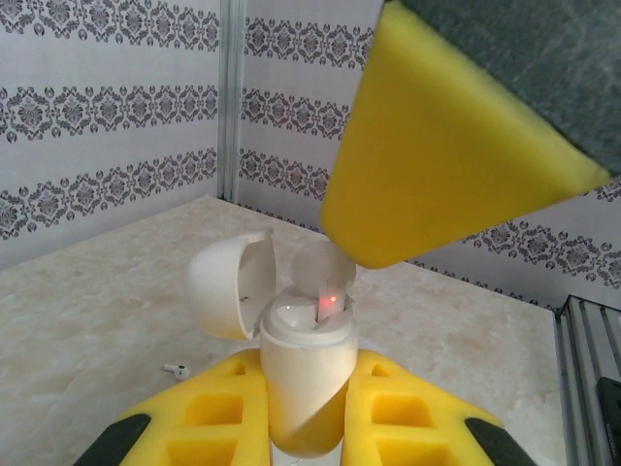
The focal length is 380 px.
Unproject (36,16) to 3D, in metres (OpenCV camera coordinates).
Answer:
(-0.350, -0.287, 0.494)

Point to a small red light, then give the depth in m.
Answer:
(332,299), 0.083 m

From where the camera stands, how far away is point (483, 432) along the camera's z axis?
0.062 m

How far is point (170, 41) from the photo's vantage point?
679 mm

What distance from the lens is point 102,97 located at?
23.68 inches

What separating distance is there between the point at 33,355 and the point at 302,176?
1.873 ft

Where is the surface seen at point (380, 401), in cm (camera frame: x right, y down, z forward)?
(1.5, 3.2, 7.4)

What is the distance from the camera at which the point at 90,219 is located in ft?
2.119

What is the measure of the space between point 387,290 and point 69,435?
0.437m

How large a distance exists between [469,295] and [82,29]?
0.708m

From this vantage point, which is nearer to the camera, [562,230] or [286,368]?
[286,368]

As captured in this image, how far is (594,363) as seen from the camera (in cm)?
49.3

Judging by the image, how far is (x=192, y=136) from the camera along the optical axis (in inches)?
31.33

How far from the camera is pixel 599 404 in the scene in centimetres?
42.9

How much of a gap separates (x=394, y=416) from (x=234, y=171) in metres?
0.864

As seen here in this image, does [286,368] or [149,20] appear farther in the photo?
[149,20]

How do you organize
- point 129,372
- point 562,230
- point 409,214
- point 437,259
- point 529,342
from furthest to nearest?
point 437,259
point 562,230
point 529,342
point 129,372
point 409,214

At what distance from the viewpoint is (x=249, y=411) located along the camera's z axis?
6.8cm
